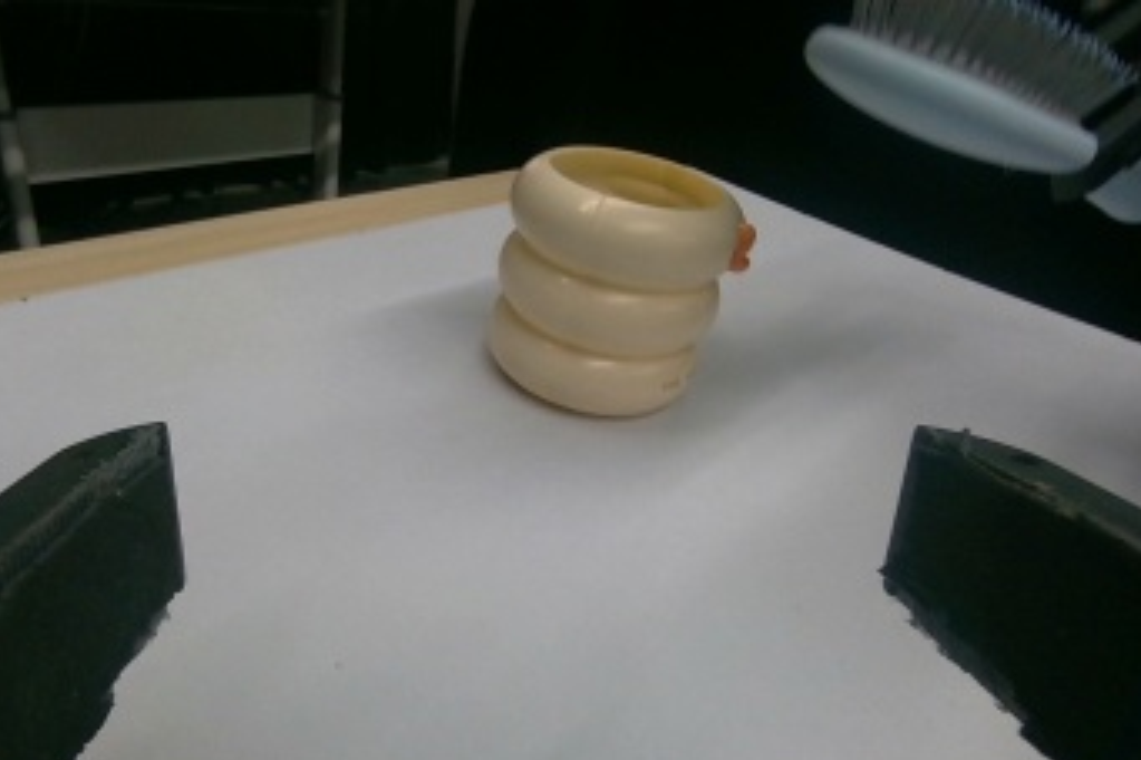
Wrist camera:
**teleop here, will the cup fit between the pads at 5.5 centimetres open? Format: JSON**
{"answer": false}

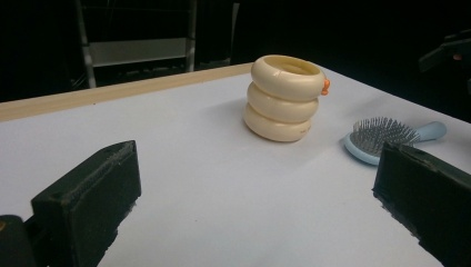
**teleop here, will the holder fit between the pads at 7 centimetres open? Format: JSON**
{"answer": false}

